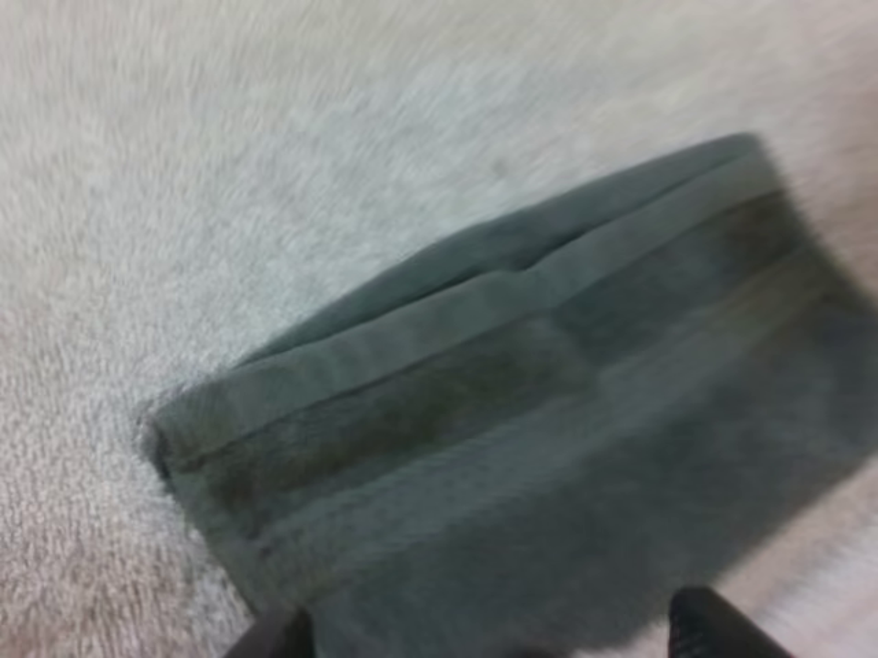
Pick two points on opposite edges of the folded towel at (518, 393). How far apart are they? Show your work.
Actual span ≈ 13.0 cm
Opposite edges: (430, 246), (654, 617)
Span in pixels = √((654 − 430)² + (617 − 246)²) = 433 px
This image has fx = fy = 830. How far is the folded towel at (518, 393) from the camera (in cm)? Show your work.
Depth = focal length × actual span / span in pixels = 830 × 13.0 / 433 = 24.9 cm
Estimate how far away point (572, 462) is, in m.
0.254
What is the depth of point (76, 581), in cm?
20.7
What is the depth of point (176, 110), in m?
0.246
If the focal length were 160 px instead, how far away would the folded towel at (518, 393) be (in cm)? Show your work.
Depth = focal length × actual span / span in pixels = 160 × 13.0 / 433 = 4.8 cm
